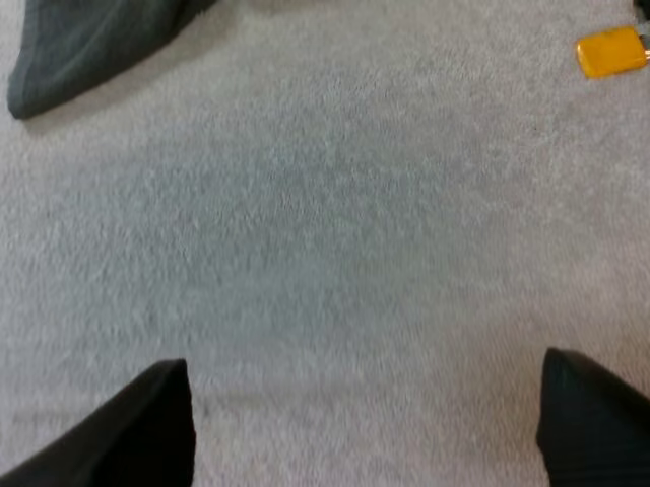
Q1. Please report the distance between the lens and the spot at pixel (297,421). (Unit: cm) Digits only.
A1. 33.8

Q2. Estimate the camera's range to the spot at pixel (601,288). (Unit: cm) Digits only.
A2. 32.6

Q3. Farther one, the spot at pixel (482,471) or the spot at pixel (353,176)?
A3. spot at pixel (353,176)

